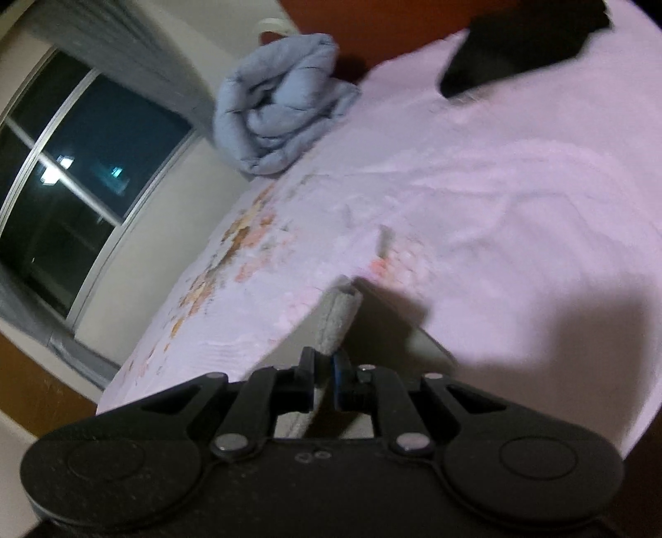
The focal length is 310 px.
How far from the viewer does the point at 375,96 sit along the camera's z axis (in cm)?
67.7

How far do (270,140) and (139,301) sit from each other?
141.8 cm

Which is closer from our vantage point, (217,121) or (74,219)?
(217,121)

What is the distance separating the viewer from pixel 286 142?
0.816m

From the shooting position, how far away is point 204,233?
171.7 centimetres

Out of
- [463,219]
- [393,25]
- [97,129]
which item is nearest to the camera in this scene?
[463,219]

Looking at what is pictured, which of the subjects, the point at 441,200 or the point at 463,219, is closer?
the point at 463,219

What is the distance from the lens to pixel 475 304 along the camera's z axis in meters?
0.176

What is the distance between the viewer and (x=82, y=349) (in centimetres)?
152.2

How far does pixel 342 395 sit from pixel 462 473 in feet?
0.170

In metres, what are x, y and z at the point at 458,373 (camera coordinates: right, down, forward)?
(0.075, 0.050, 0.157)

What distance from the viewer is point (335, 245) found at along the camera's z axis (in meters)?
0.353

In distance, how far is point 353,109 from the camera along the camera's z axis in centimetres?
76.2

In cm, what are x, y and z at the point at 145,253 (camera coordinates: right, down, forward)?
(-107.5, -17.9, 161.8)

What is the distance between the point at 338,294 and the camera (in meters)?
0.156

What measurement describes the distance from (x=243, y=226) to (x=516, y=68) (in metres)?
0.725

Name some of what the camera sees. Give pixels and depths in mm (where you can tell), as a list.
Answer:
- window (74,186)
- grey pants (339,318): 147 mm

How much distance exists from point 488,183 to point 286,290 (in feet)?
0.835
